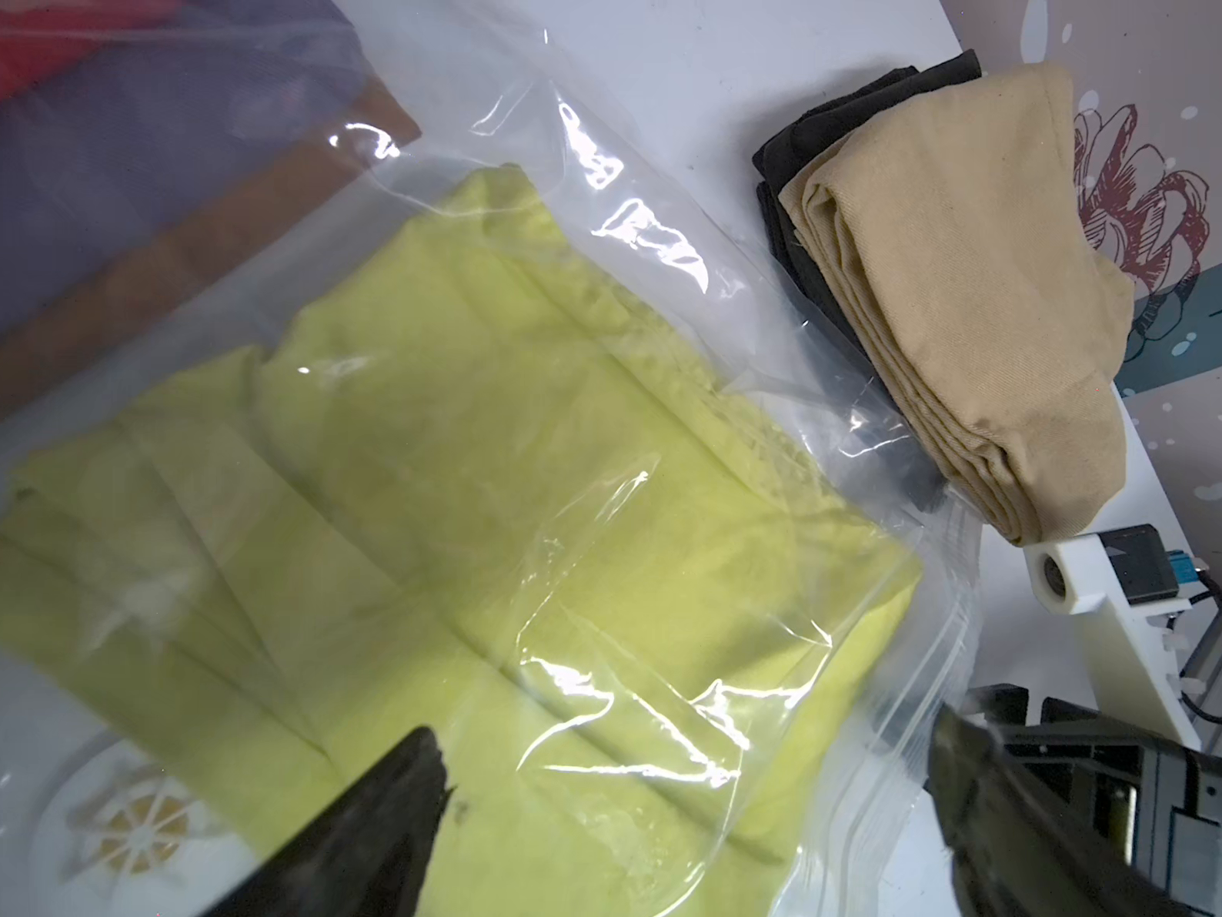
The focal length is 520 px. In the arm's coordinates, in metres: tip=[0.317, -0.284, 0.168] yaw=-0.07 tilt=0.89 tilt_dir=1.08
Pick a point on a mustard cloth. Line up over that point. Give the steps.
Mustard cloth: pixel (464, 517)
Spot straight below the gripper: (563, 694)
Offset right in the image ≈ -0.038 m
Offset up in the image ≈ 0.053 m
Image right, in the arm's axes = (cos(yaw), sin(yaw)) = (cos(-0.07), sin(-0.07)) = (0.998, -0.070)
Image up, in the arm's axes = (-sin(yaw), cos(yaw)) = (0.070, 0.998)
Move = offset right · image right + offset up · image up = -0.038 · (0.998, -0.070) + 0.053 · (0.070, 0.998) = (-0.034, 0.056) m
New position = tip + move = (0.317, -0.284) + (-0.034, 0.056) = (0.283, -0.228) m
Distance to move = √((-0.034)² + 0.056²) = 0.066 m
Lined up already (within 0.02 m)? 0.066 ≥ 0.02, so no
